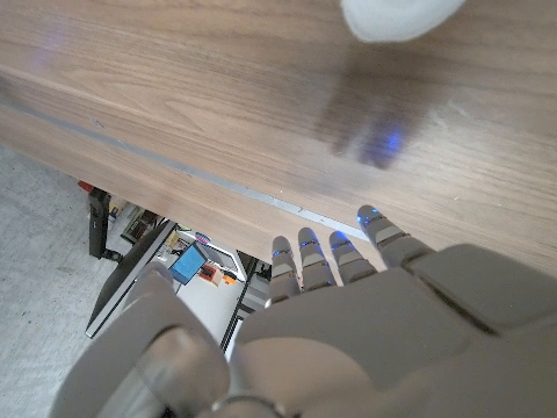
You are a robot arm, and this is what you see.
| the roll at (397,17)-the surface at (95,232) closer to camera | the roll at (397,17) |
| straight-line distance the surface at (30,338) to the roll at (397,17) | 1486 millimeters |
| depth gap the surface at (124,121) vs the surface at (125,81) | 57 millimeters |
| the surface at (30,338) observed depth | 948 millimeters |
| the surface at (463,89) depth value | 131 millimeters |
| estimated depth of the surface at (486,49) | 116 millimeters |
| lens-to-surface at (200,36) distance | 155 millimeters |
